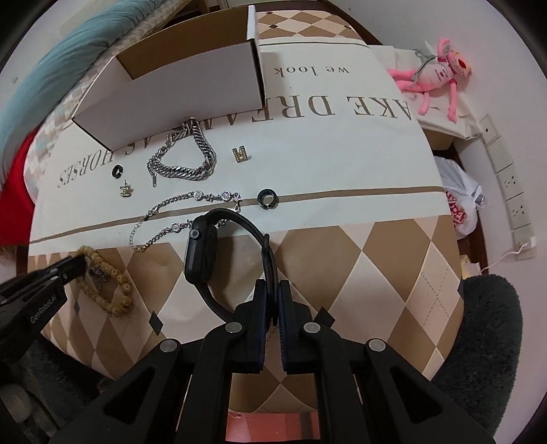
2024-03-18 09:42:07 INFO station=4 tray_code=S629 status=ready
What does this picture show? It shows a black gripper over a patterned tablecloth with a black band, some jewellery and an open box on it.
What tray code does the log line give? S629
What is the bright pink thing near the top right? It is a pink soft toy.
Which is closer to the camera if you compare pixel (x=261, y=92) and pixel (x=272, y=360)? pixel (x=272, y=360)
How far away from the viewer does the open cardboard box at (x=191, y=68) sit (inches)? 4.2
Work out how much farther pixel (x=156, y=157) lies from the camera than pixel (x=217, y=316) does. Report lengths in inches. 1.6
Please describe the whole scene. A black gripper reaches over a table covered with a cloth that has lettering and a brown and white diamond pattern. A black band, some silver chains, a beaded loop and a few tiny items lie on the cloth, with an open white box behind them. A pink soft toy and a power strip can be seen off to the right.
